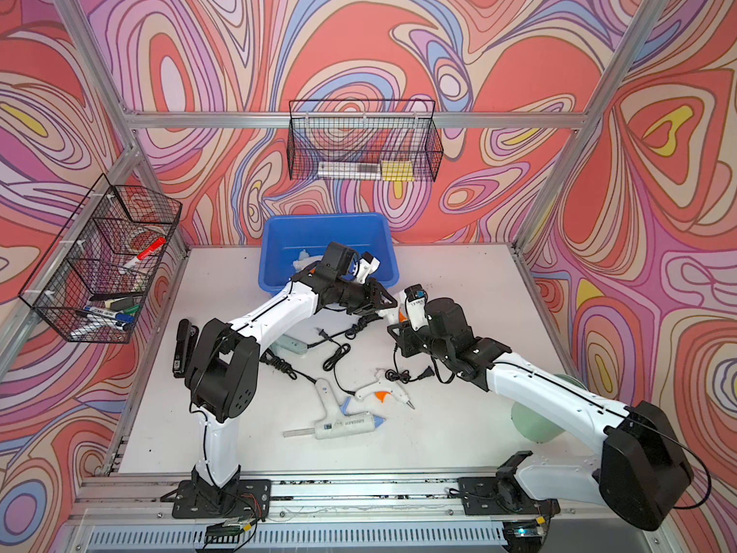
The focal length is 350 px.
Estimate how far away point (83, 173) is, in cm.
78.7
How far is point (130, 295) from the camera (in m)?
0.75
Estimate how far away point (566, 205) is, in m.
1.03
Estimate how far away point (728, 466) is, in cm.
60.4
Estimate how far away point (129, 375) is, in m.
0.96
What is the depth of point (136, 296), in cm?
75.9
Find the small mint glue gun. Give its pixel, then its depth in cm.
(303, 256), 116.3 cm
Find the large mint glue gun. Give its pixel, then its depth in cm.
(291, 343), 96.0 cm
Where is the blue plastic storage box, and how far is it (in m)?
(289, 235), 1.165 m
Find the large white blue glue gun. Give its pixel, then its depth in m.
(338, 423), 0.810 m
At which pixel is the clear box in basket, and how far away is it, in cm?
(327, 170), 83.8 cm
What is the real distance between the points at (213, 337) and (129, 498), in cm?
52.7
